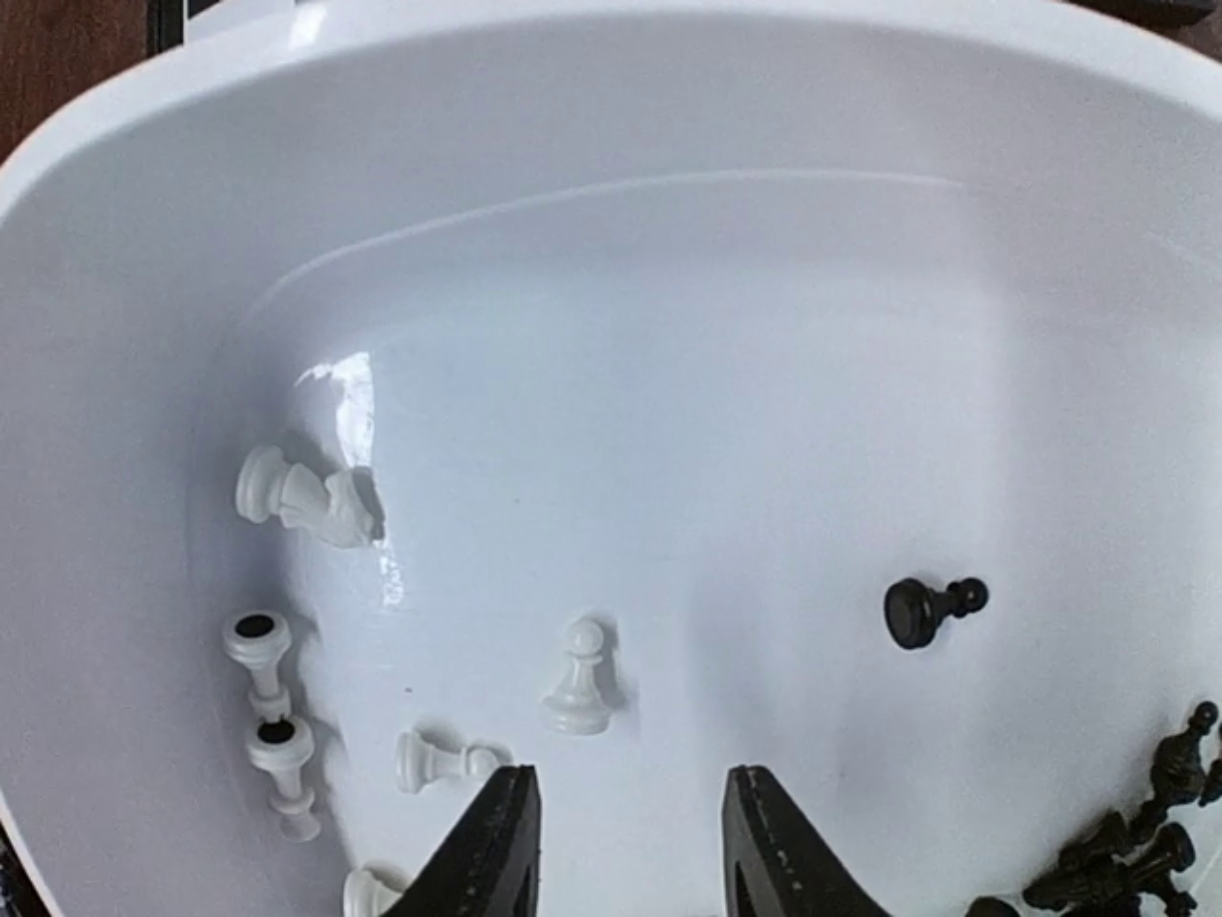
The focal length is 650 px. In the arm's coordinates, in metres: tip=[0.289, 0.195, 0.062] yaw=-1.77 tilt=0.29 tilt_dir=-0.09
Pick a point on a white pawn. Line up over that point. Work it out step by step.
White pawn: at (575, 711)
Going straight down, the gripper lands at: (637, 670)
Error right in the image ≈ -0.015 m
Error up in the image ≈ -0.011 m
Image right, in the arm's axes = (cos(yaw), sin(yaw)) = (cos(-1.77), sin(-1.77)) = (-0.198, -0.980)
Image up, in the arm's axes = (-sin(yaw), cos(yaw)) = (0.980, -0.198)
Move = error right × image right + error up × image up = -0.015 × (-0.198, -0.980) + (-0.011) × (0.980, -0.198) = (-0.008, 0.017) m
Target = tip + move = (0.289, 0.195) + (-0.008, 0.017) = (0.281, 0.212) m
Length of the move = √((-0.008)² + 0.017²) = 0.019 m
Already lined up (within 0.02 m)? 0.019 < 0.02, so yes
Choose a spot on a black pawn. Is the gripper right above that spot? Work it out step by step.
Black pawn: at (913, 610)
Going straight down, the gripper lands at: (637, 670)
Error right in the image ≈ 0.059 m
Error up in the image ≈ 0.016 m
Image right, in the arm's axes = (cos(yaw), sin(yaw)) = (cos(-1.77), sin(-1.77)) = (-0.198, -0.980)
Image up, in the arm's axes = (-sin(yaw), cos(yaw)) = (0.980, -0.198)
Move = error right × image right + error up × image up = 0.059 × (-0.198, -0.980) + 0.016 × (0.980, -0.198) = (0.004, -0.061) m
Target = tip + move = (0.289, 0.195) + (0.004, -0.061) = (0.293, 0.134) m
Length of the move = √(0.004² + (-0.061)²) = 0.061 m
Lined up (within 0.02 m)? 0.061 ≥ 0.02, so no
